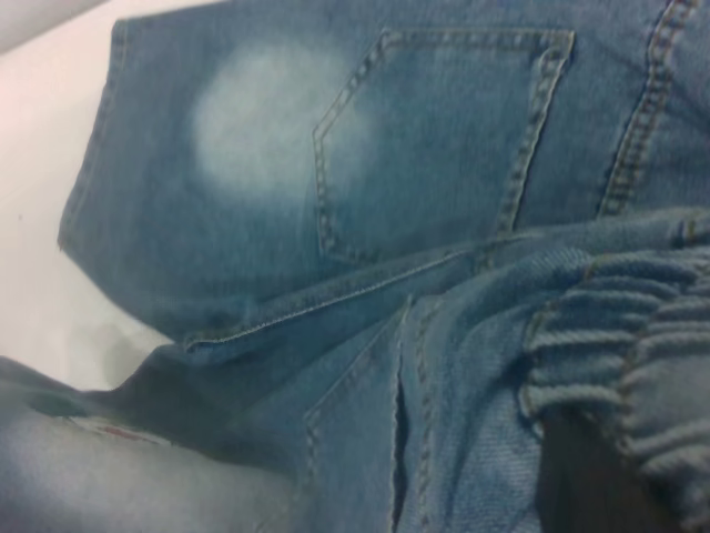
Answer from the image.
What's the 3D distance the spot at pixel x=28, y=213 to the spot at pixel x=625, y=426, in cm? Digits only.
61
So is the spot at pixel x=20, y=337 further from the camera than 100 centimeters, would you say? (yes/no)
No.
Work out how far the spot at pixel x=46, y=349 is from the camera's viewpoint. Measure in cm. Digits only.
57
For this image, is the camera closer to the spot at pixel x=656, y=508 or not, when compared with the spot at pixel x=78, y=341? (yes/no)
Yes.
The spot at pixel x=28, y=213 — depth, in cm? Digits only.
62
Compared with the spot at pixel x=625, y=426, is the spot at pixel x=584, y=514 closer to the camera? (yes/no)
Yes.
